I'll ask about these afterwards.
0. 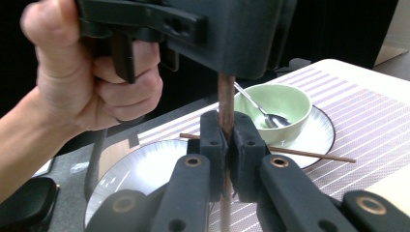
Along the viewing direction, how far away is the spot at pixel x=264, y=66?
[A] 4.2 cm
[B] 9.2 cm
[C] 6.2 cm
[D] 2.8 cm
[C]
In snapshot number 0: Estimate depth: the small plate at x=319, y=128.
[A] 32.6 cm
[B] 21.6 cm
[A]
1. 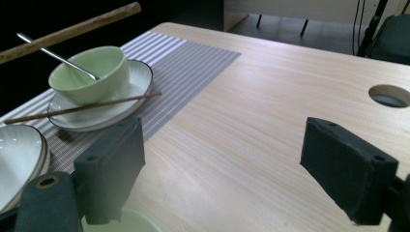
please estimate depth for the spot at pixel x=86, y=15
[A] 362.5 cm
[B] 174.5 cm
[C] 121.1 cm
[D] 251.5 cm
[C]
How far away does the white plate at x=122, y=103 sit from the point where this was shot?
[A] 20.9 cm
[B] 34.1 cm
[B]
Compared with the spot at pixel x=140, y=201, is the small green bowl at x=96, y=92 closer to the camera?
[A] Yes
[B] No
[B]
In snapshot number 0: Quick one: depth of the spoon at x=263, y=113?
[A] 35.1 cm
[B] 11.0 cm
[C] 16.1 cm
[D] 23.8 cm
[A]
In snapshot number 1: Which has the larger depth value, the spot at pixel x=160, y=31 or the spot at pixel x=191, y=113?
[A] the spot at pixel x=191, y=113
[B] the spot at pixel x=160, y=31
[B]
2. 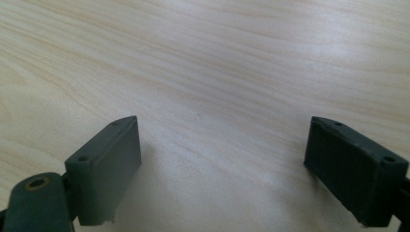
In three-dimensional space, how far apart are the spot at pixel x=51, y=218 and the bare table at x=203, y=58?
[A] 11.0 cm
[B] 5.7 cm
[A]
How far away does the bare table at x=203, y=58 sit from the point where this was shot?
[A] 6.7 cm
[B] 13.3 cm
[B]
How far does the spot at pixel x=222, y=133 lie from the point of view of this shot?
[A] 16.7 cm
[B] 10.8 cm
[B]
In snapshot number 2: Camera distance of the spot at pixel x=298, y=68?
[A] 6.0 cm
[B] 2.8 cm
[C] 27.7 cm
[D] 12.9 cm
[D]
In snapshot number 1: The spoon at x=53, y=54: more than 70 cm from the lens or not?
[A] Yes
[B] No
[B]
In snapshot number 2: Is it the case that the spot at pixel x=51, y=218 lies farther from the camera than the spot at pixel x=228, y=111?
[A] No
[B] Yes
[A]
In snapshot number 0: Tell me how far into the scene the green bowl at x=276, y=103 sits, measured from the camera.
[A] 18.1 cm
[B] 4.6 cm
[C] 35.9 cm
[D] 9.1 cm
[C]
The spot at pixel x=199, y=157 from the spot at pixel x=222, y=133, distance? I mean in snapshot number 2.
1.7 cm
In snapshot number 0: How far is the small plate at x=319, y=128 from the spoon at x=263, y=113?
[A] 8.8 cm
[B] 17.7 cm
[A]
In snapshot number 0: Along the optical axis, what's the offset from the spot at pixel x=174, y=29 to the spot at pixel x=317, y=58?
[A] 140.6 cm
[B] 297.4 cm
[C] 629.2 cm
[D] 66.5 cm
[A]
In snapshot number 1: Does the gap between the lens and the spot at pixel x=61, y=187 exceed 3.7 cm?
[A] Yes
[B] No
[A]
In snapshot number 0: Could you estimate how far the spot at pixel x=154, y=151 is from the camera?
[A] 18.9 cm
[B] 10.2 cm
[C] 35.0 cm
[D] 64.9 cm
[C]
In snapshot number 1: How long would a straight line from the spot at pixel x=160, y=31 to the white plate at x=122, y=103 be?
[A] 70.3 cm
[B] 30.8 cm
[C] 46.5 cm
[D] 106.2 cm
[B]
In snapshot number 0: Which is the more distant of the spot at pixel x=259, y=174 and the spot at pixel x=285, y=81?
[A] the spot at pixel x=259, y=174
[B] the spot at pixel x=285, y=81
[B]
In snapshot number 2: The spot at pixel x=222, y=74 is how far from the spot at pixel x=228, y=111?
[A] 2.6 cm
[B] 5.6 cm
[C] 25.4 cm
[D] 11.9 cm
[A]
